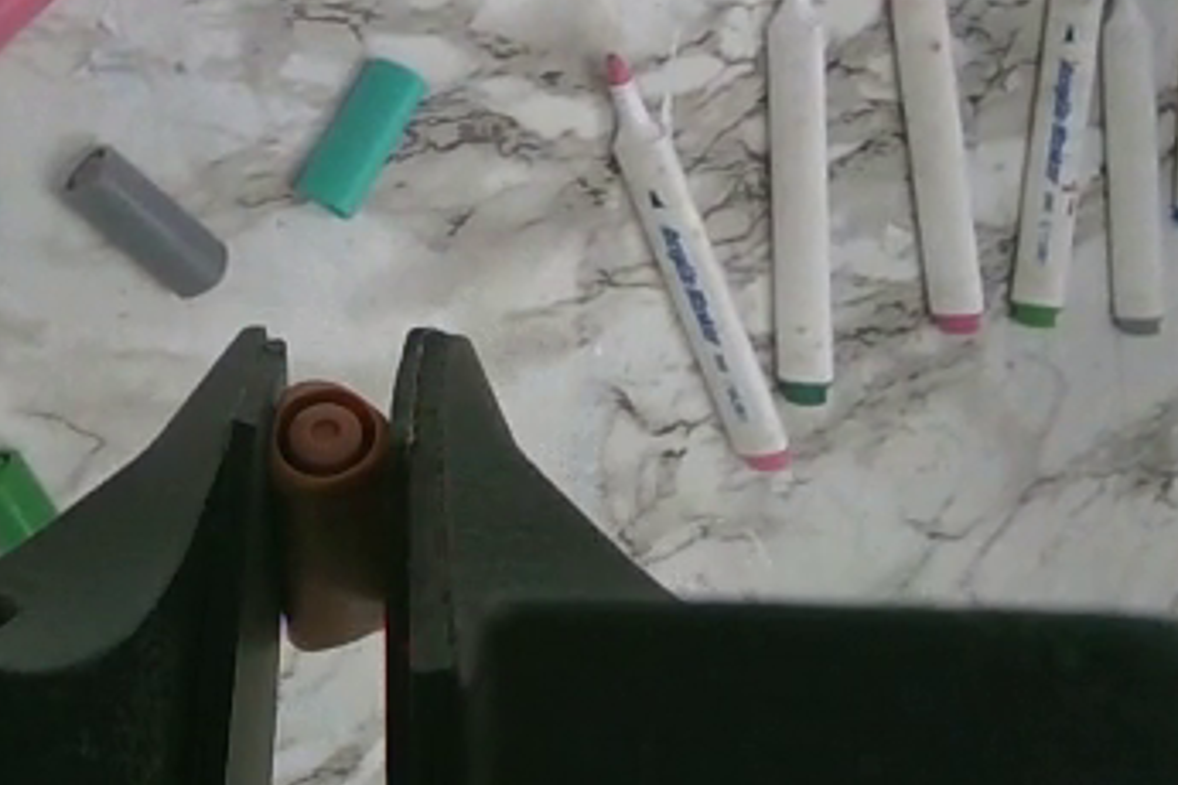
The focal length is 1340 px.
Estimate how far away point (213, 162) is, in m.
0.248
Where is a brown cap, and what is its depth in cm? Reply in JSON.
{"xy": [329, 459], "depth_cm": 11.9}
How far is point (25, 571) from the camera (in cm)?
8.2
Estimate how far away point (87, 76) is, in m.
0.234
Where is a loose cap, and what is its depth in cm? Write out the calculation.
Pixel: (145, 220)
Edges: (75, 164), (218, 286)
Size in the image = sqrt((218 - 75)^2 + (286 - 164)^2) = 188 px
Real size: about 3.3 cm
Depth = focal length * real size / size in the image = 1340 * 3.3 / 188 = 23.5 cm
